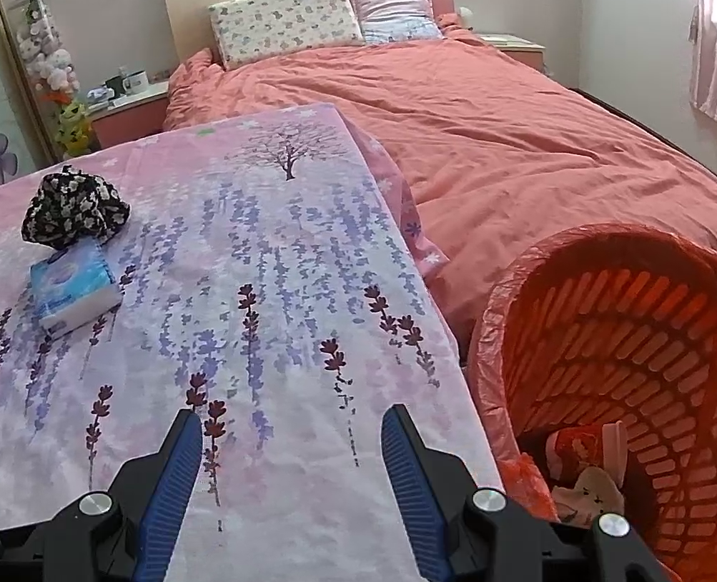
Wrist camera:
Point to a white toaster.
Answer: not in this picture
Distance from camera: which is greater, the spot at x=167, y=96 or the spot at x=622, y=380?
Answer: the spot at x=167, y=96
